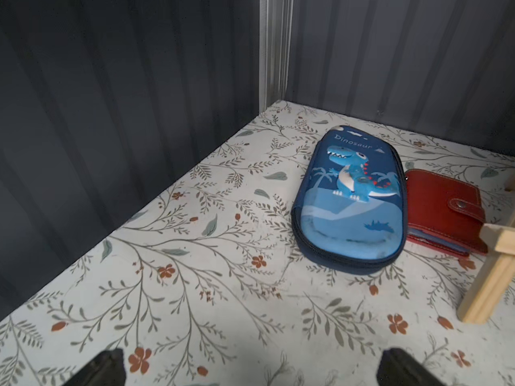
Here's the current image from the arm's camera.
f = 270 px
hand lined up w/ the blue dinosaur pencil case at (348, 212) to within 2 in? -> No
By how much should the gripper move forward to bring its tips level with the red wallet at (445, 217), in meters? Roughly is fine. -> 0.19
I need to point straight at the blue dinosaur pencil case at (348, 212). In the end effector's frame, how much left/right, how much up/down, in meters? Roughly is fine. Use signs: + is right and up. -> [0.10, -0.04]
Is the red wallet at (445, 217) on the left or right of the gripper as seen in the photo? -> right
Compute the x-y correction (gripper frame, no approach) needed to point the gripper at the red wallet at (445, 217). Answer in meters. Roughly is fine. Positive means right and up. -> [0.21, -0.05]
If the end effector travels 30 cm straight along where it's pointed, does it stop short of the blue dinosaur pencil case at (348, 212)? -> No
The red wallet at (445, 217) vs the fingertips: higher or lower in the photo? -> Higher
